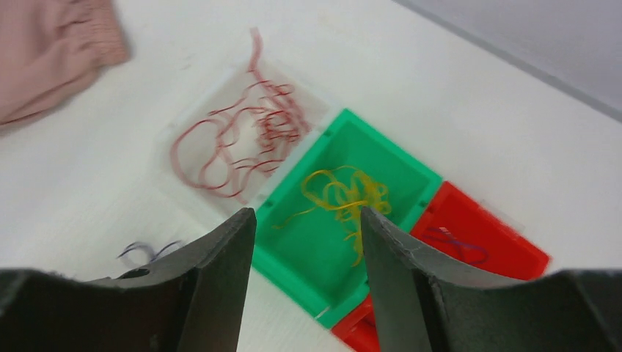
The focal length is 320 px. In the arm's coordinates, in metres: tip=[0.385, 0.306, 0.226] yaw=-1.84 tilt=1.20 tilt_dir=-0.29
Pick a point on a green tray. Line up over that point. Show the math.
Green tray: pixel (305, 257)
Spot straight below the gripper: (297, 251)
Offset right in the image: about 0.009 m
Offset up in the image: about -0.006 m
Image right, in the arm's axes = (cos(yaw), sin(yaw)) = (cos(-1.84), sin(-1.84)) = (-0.266, -0.964)
Image up, in the arm's axes = (-sin(yaw), cos(yaw)) = (0.964, -0.266)
Move = offset right * image right + offset up * image up = 0.009 * (-0.266, -0.964) + (-0.006) * (0.964, -0.266) = (-0.008, -0.007) m
Target = tip + move = (0.385, 0.306) + (-0.008, -0.007) = (0.377, 0.299) m
Length of the move = sqrt((-0.008)^2 + (-0.007)^2) = 0.011 m
Lined up to begin with (within 0.02 m)? 0.011 < 0.02, so yes
